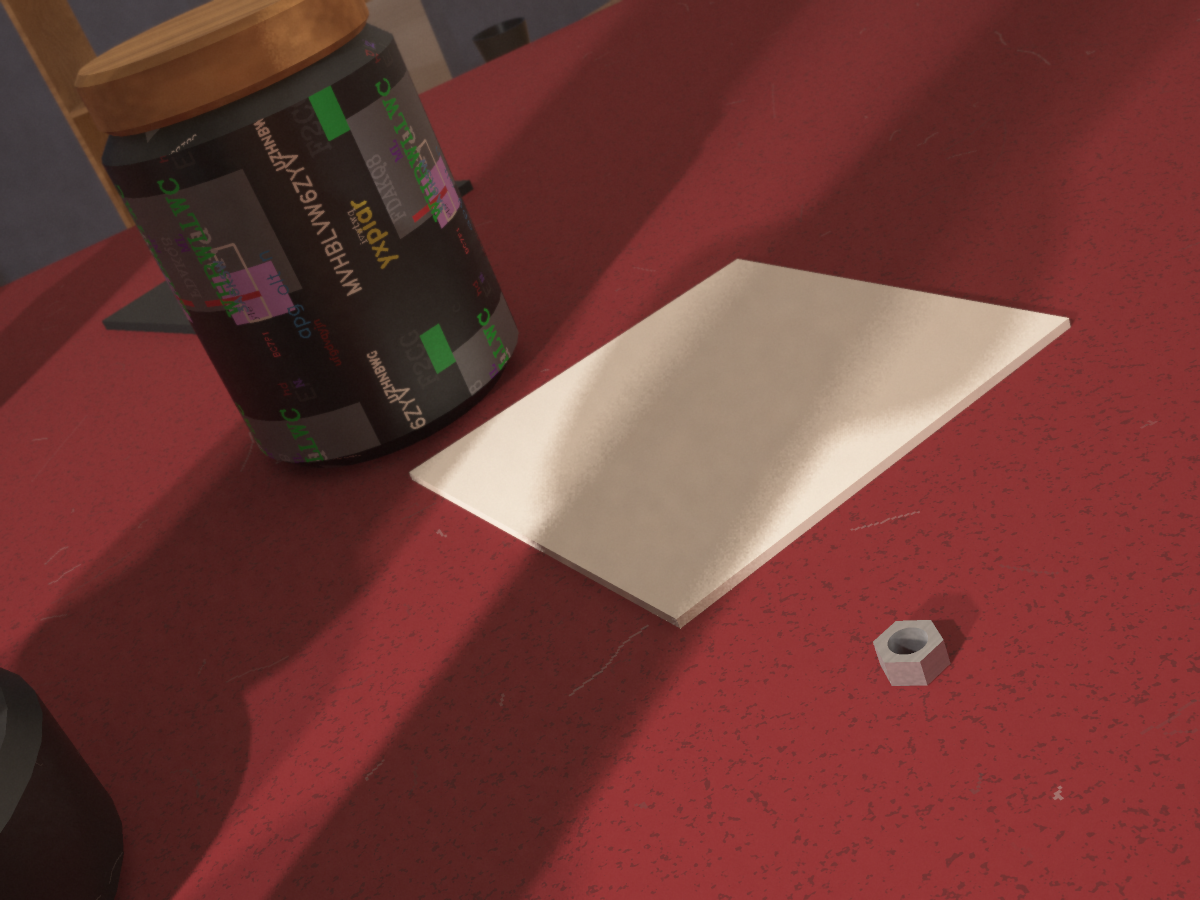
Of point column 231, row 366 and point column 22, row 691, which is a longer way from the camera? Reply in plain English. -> The more distant is point column 231, row 366.
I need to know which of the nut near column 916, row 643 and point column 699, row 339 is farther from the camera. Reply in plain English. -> Point column 699, row 339 is more distant.
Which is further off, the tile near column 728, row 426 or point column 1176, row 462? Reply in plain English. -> The tile near column 728, row 426, by depth.
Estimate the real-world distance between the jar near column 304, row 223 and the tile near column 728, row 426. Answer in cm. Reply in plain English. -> Best guess: 10.7 cm.
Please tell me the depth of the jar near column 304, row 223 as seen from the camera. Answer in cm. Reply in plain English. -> Around 31.2 cm.
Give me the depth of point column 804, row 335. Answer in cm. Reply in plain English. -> Roughly 31.7 cm from the viewpoint.
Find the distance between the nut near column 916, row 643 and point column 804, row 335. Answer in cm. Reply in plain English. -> The distance is about 11.7 cm.
